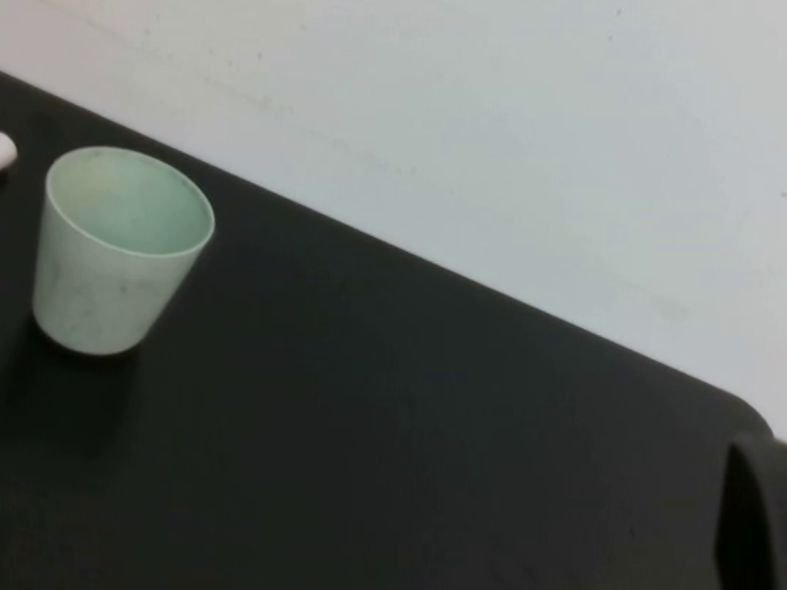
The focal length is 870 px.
> how wide the green cup located at (125, 222) is?
7.1 cm
> I need the length of the green cup located at (125, 222).
10.4 cm
> Depth of the green cup located at (125, 222) from the viewer?
46.2 cm
